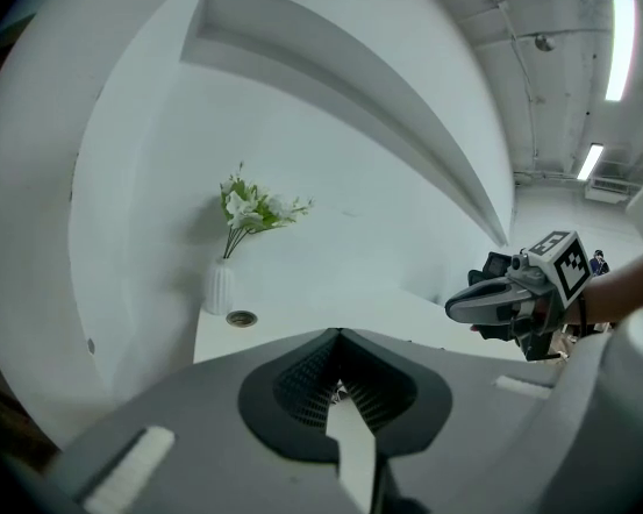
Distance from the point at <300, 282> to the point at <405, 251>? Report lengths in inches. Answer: It comes to 19.9 in.
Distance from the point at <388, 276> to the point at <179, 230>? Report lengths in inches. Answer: It comes to 28.9 in.
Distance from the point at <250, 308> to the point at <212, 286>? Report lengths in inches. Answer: It comes to 4.5 in.
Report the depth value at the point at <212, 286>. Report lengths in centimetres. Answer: I'd estimate 33.9 cm.
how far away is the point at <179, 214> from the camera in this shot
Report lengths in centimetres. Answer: Its depth is about 32.9 cm.
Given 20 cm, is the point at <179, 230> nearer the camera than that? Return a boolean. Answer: False
